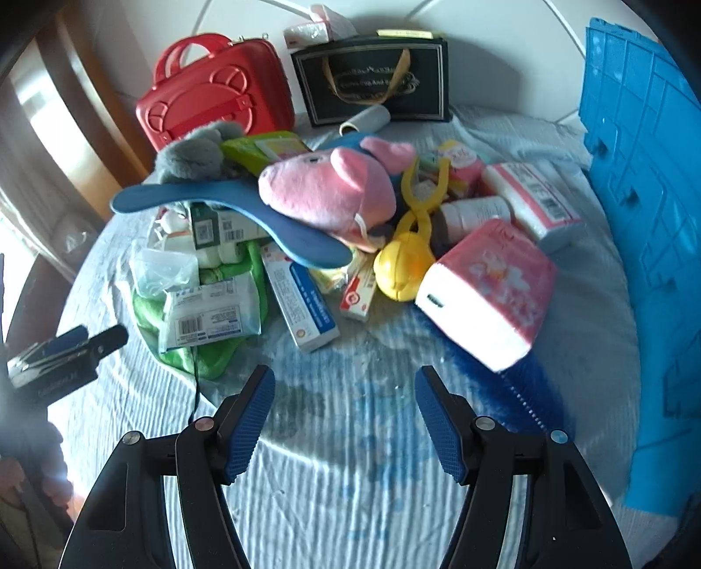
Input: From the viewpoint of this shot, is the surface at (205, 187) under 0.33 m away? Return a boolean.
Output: True
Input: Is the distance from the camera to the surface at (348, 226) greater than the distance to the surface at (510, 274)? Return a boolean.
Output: True
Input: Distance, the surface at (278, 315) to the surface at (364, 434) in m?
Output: 0.145
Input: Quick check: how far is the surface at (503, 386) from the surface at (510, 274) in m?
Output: 0.094
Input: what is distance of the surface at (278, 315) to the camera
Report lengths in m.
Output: 0.273
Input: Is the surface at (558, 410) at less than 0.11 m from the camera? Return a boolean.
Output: False
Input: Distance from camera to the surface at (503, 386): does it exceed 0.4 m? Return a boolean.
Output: False
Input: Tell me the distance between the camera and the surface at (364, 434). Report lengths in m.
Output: 0.202
